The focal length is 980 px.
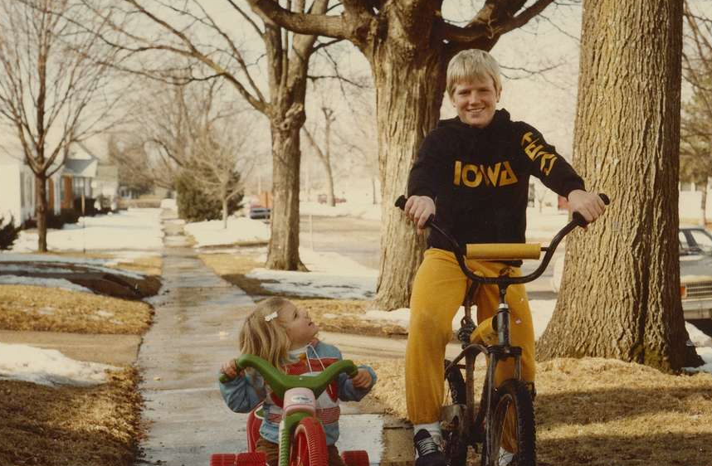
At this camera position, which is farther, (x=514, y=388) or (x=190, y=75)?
(x=190, y=75)

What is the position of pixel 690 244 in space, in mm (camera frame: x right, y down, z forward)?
(4796, 160, 13965)

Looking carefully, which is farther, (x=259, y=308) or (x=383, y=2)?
(x=383, y=2)

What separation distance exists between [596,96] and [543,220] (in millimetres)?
48081

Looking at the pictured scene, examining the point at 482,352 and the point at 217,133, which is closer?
the point at 482,352

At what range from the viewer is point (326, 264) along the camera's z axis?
27.2m

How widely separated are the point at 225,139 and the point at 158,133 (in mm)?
8500

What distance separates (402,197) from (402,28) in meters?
8.80

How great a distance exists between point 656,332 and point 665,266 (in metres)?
0.52

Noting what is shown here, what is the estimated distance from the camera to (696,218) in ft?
185

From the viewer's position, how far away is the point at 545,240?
115ft

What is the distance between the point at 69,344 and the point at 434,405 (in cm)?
661

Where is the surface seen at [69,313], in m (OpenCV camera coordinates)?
(-3.54, 1.00, 12.14)

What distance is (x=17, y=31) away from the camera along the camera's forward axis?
25.9 metres

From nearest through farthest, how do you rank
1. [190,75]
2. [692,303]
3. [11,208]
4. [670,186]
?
[670,186]
[692,303]
[190,75]
[11,208]

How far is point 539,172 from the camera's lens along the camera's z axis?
4.22 metres

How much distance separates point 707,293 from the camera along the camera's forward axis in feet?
40.4

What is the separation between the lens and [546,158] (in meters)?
4.19

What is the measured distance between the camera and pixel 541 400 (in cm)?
660

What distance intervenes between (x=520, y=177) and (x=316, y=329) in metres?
1.14

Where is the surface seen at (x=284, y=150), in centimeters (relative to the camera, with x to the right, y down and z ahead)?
(-173, -199, 2373)

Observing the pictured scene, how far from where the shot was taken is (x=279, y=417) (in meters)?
4.22

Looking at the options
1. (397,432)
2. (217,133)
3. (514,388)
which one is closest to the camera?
(514,388)
